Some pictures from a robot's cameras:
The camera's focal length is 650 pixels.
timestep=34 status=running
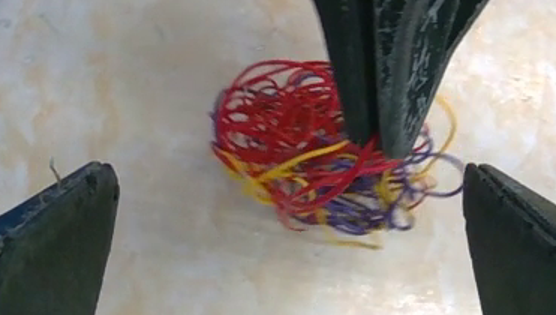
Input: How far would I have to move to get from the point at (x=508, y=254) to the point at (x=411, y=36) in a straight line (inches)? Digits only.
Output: 1.8
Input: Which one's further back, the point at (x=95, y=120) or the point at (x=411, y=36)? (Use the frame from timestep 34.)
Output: point at (x=95, y=120)
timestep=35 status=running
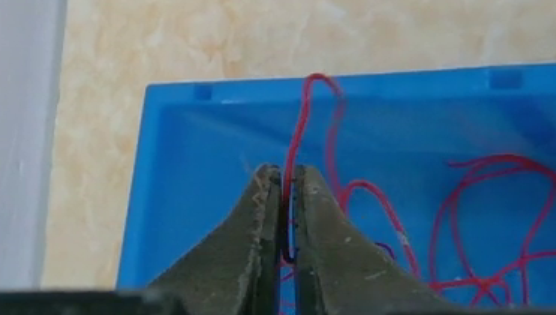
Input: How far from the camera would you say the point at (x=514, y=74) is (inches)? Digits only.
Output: 8.7
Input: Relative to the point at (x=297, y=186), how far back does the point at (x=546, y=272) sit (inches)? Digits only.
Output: 6.9
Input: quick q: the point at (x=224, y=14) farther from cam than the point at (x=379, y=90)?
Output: yes
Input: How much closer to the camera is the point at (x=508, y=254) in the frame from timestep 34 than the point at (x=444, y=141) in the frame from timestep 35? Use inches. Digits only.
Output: 7.6
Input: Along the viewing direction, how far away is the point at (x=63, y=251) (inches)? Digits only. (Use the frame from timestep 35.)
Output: 19.5
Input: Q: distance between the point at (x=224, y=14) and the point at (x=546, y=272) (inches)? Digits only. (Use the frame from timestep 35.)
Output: 10.5
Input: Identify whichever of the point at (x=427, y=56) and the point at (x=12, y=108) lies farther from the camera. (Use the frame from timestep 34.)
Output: point at (x=12, y=108)
